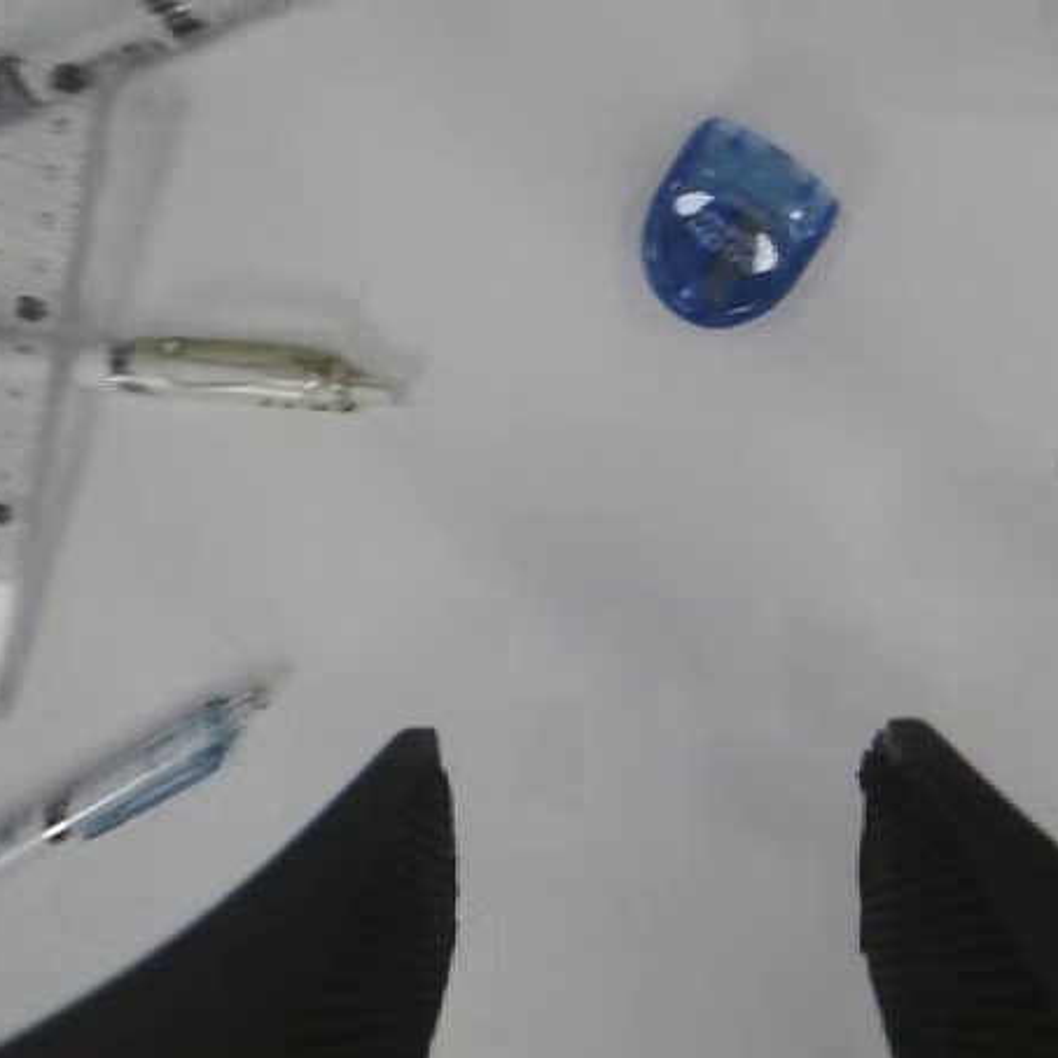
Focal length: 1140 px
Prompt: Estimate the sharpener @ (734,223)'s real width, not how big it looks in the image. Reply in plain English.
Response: Something like 3.6 cm.

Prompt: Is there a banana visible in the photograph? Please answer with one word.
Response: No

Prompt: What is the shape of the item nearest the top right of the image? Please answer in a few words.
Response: Rounded at one end, flat at the other

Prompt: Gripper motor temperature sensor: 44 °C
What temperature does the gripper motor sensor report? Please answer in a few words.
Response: 44 °C

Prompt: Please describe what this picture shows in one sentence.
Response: Two black gripper fingers extend over a pale surface holding a shiny blue object that resembles a pencil sharpener, two slender pen-like items with transparent sections, and a partly visible white item with dark dots and markings.

